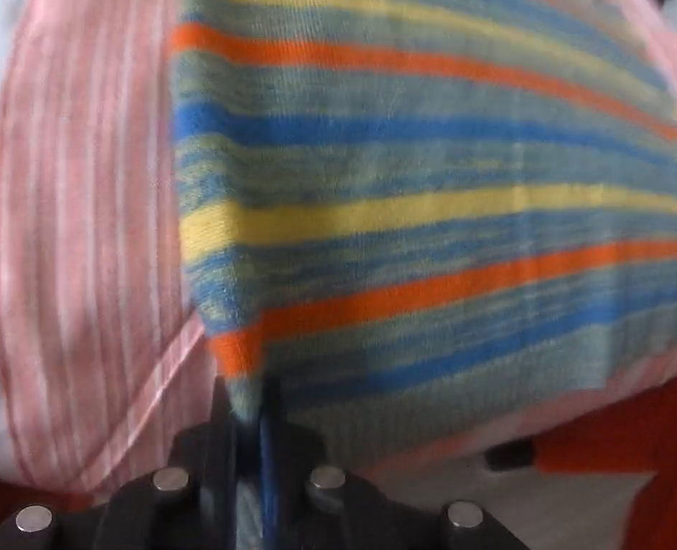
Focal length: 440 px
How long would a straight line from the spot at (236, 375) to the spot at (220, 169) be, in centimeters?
4.5 centimeters
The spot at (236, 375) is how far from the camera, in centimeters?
9.3 centimeters
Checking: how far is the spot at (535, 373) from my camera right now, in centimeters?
12.3 centimeters
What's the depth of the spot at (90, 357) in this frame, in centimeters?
9.3 centimeters
